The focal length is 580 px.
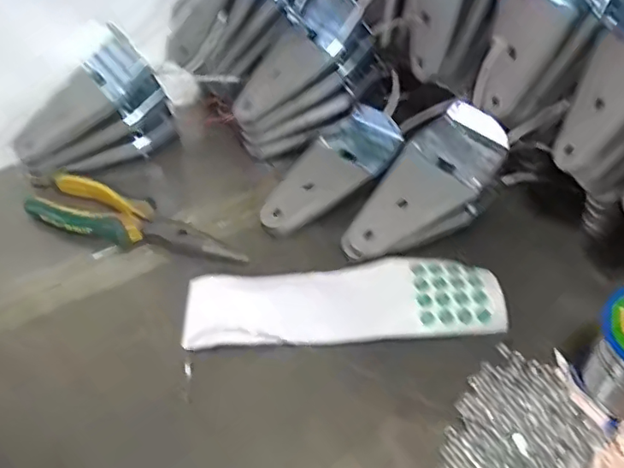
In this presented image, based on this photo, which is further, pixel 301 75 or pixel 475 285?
pixel 301 75

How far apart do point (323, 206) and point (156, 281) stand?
0.475 ft

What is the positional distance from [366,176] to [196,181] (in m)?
0.19

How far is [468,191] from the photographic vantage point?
0.42 metres

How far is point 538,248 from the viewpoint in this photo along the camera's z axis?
0.46 meters

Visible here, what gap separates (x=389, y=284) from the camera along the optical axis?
1.350ft

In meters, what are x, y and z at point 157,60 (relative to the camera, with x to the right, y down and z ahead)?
(-0.151, -0.170, 0.569)

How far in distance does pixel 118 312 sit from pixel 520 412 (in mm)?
281

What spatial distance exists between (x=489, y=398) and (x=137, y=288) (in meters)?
0.26

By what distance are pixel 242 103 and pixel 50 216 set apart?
185mm

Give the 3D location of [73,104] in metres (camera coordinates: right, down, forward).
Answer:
(-0.208, -0.113, 0.507)

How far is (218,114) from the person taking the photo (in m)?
0.56

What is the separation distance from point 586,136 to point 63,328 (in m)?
0.40

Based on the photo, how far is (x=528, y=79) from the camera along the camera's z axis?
430 millimetres

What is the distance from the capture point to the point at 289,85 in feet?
1.65

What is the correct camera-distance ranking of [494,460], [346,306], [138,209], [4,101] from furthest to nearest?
1. [4,101]
2. [138,209]
3. [346,306]
4. [494,460]

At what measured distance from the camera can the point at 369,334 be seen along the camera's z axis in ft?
1.29

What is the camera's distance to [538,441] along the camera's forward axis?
0.34m

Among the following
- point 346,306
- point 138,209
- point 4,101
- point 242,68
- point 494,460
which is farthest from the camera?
point 4,101

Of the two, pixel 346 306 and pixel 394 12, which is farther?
pixel 394 12

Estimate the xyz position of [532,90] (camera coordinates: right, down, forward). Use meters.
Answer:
(0.167, -0.108, 0.433)

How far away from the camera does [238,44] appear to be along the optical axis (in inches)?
20.73

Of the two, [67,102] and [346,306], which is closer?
[346,306]
